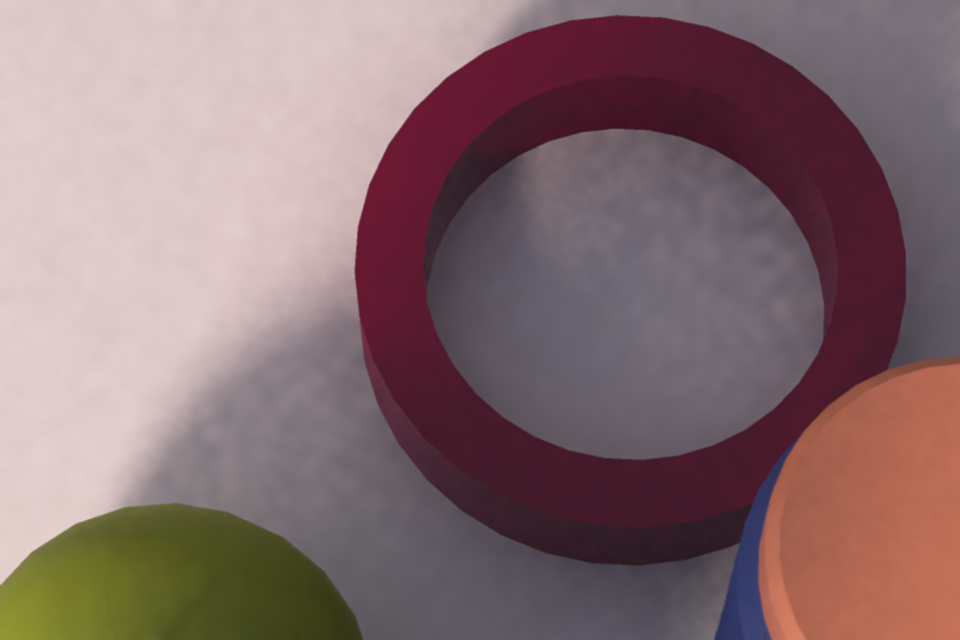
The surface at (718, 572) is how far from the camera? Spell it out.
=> fifty-six centimetres
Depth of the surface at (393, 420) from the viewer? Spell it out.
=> fifty-six centimetres
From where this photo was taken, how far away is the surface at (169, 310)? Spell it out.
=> fifty-eight centimetres
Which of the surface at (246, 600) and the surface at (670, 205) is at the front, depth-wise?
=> the surface at (246, 600)
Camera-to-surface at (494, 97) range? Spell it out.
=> fifty-seven centimetres
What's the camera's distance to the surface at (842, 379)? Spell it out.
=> fifty-five centimetres
